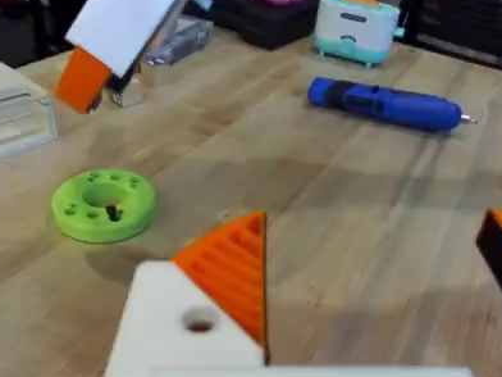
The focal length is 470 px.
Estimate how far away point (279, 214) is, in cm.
45.2
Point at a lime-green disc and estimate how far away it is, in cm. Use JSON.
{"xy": [100, 194], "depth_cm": 43.1}
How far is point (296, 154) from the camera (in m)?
0.55
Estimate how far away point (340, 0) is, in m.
0.76
